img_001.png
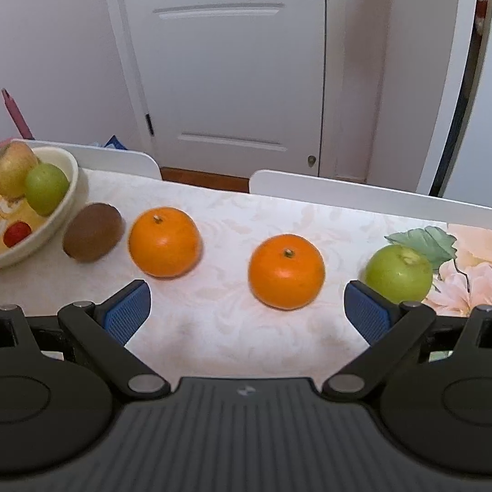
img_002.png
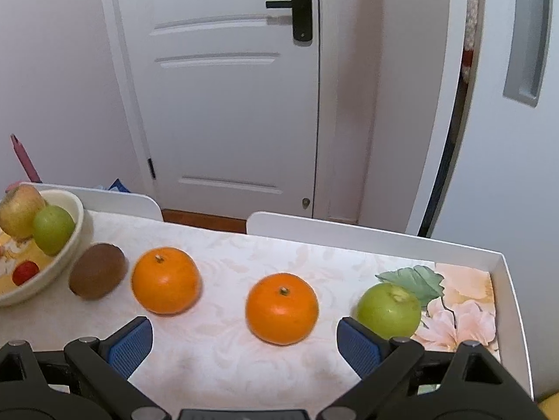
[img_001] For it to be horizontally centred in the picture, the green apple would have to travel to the left.
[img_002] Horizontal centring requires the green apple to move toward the left.
